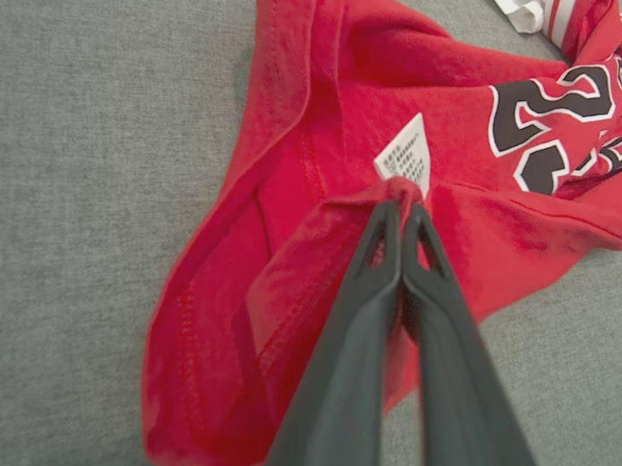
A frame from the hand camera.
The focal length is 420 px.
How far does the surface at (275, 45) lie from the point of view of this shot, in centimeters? roughly 12.0 centimeters
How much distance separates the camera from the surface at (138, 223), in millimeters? roughly 136 millimeters
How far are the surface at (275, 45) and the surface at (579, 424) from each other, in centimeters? roughly 19.5 centimeters
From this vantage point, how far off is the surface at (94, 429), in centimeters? roughly 12.1 centimeters
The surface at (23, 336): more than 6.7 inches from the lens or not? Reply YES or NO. NO
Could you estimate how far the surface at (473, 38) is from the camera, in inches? roughly 8.2 inches
